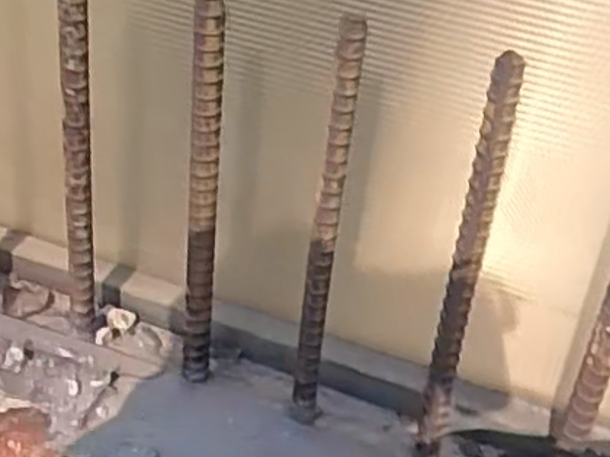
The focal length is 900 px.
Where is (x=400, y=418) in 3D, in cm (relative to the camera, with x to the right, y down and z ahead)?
(7.8, 15.5, 75.6)

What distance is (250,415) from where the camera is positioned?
28.50 inches

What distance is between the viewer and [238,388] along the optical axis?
769 mm

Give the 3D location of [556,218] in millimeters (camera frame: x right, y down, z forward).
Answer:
(201, -9, 729)

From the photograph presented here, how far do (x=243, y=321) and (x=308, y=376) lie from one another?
13.5 cm

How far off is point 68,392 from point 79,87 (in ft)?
0.803

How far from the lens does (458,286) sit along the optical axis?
0.614 metres

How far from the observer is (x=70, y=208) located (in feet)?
2.274

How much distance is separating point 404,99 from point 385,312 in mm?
200

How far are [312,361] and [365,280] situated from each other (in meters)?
0.098

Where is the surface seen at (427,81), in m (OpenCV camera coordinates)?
(0.089, -0.106, 0.647)

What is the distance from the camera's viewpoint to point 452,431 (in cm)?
74.2

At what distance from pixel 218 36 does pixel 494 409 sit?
1.249ft

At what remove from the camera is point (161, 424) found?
28.43 inches

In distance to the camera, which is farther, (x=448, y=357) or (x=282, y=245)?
(x=282, y=245)

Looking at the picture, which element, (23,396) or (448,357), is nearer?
(448,357)

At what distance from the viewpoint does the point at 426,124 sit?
684mm

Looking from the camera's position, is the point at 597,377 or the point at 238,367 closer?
the point at 597,377

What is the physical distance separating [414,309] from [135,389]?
9.40 inches

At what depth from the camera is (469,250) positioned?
1.949 ft

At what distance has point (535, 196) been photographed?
719mm
